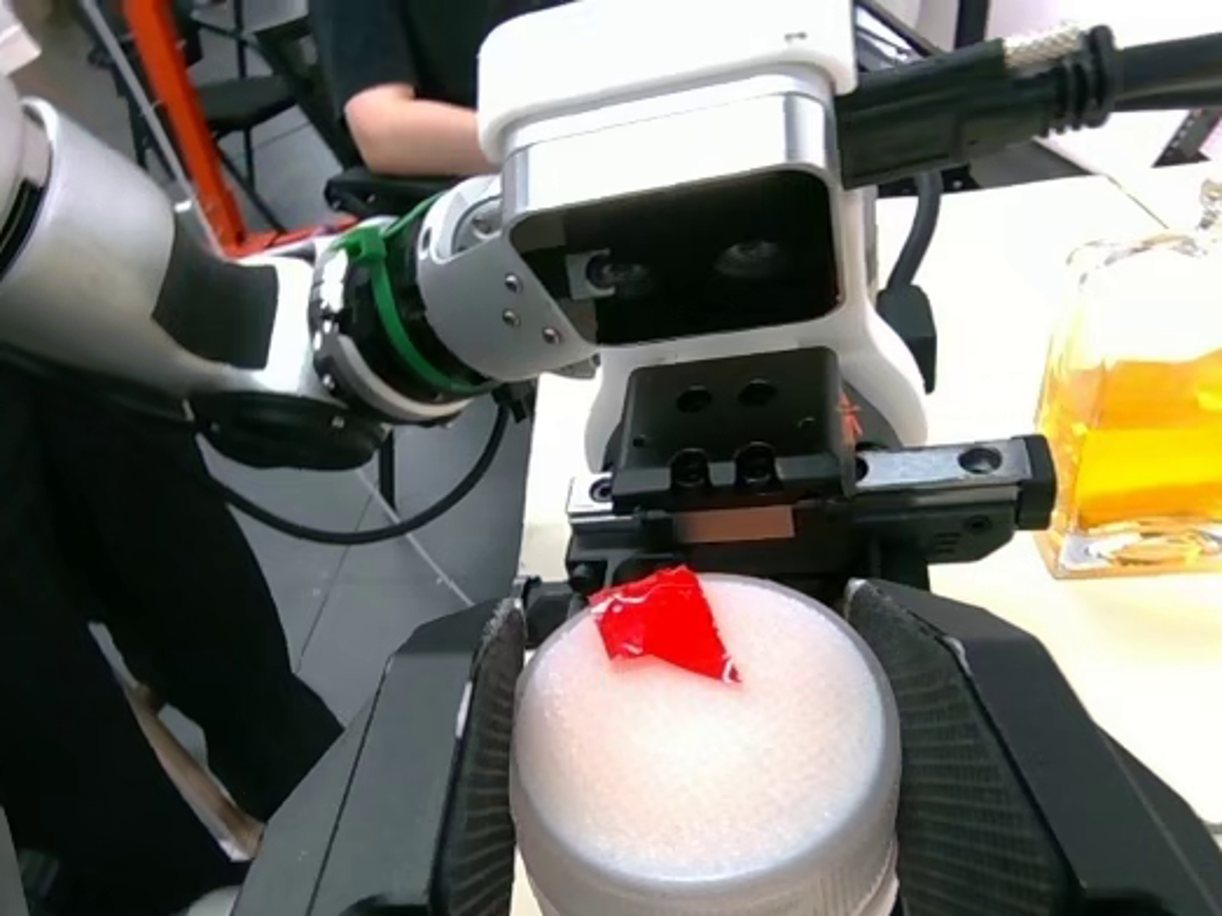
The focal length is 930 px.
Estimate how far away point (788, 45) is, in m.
0.099
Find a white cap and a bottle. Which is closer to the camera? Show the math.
White cap: at (706, 823), depth ≈ 7.7 cm
Bottle: at (1190, 410), depth ≈ 30.0 cm
Depths: 7.7 < 30.0
Answer: white cap
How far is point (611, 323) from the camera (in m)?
0.134
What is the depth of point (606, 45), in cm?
10.6
